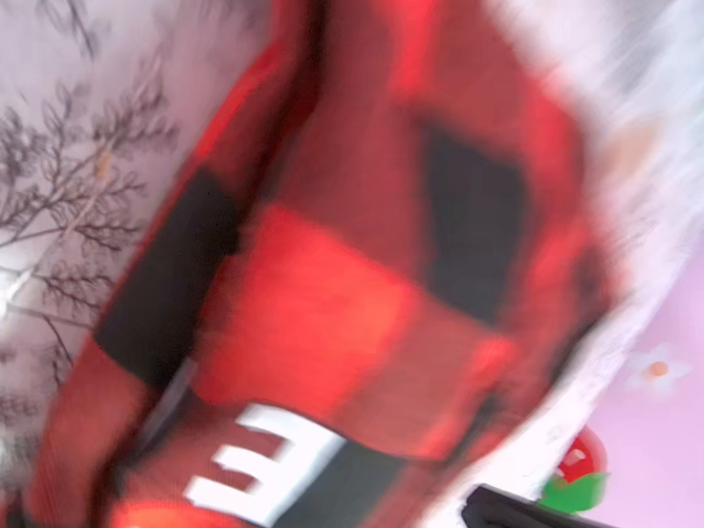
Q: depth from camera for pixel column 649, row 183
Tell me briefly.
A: I'd estimate 37.7cm.
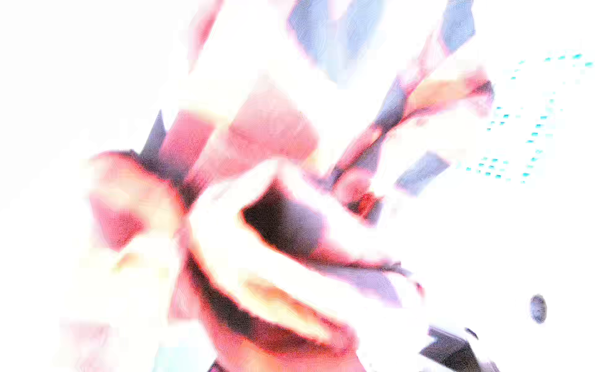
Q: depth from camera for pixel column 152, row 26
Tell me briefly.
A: I'd estimate 7.2cm.
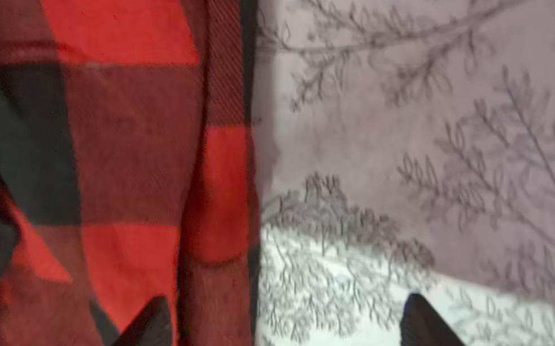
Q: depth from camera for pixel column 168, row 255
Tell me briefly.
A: I'd estimate 10.8cm.
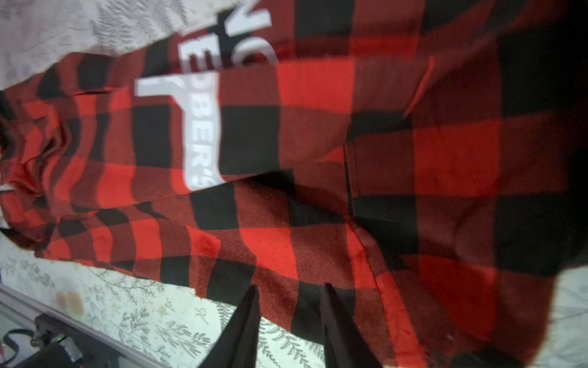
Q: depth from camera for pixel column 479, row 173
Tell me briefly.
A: I'd estimate 11.9cm.
